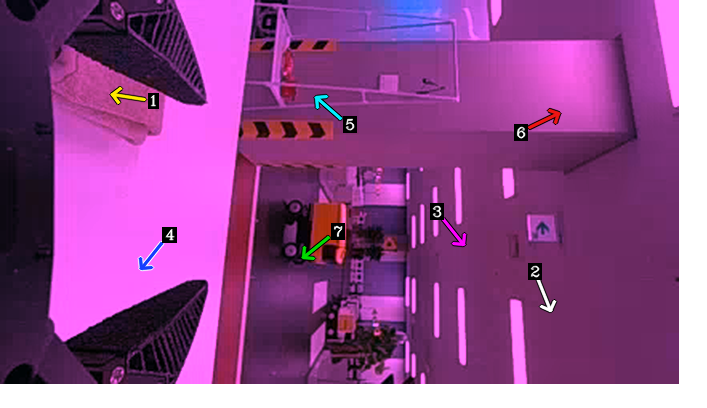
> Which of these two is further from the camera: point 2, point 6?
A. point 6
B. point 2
B
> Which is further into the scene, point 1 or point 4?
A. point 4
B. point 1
A
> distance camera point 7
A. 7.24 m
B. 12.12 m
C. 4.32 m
C
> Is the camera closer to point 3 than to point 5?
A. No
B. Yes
A
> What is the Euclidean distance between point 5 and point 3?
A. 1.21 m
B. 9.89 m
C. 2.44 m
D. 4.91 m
D
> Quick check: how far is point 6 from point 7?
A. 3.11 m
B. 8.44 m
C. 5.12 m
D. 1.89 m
A
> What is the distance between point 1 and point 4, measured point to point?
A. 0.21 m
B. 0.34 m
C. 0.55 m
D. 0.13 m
A
